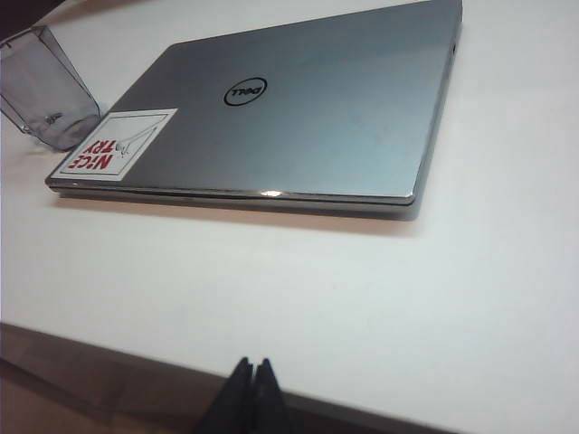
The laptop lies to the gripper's right.
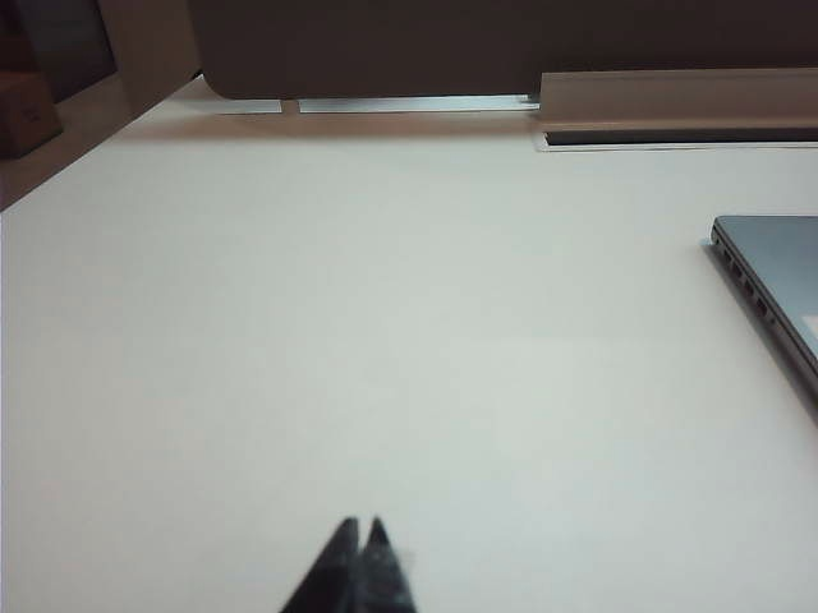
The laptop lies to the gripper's right.
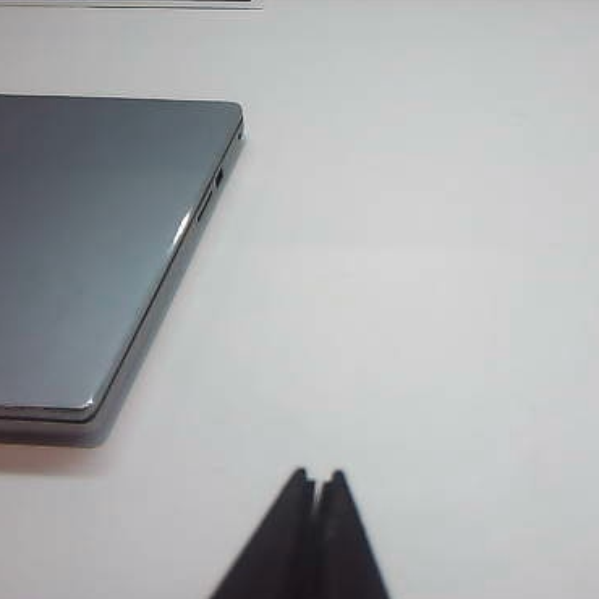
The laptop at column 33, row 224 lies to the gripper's left.
